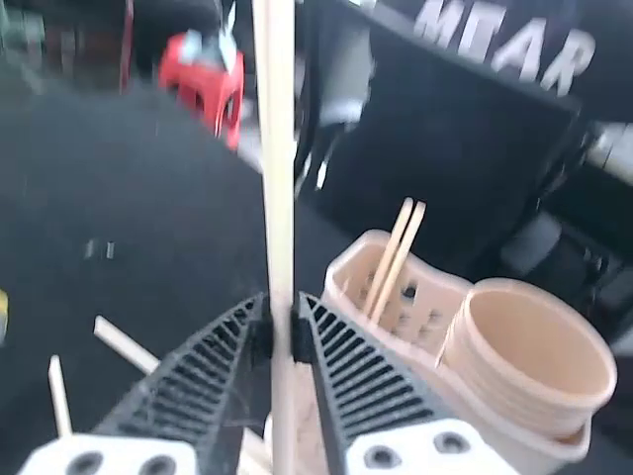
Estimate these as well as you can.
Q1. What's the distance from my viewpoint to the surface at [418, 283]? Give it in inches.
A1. 11.2 inches

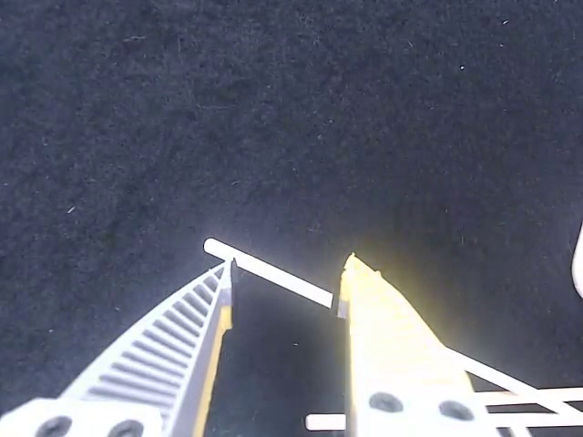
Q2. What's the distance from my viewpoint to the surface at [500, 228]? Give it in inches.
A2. 7.8 inches

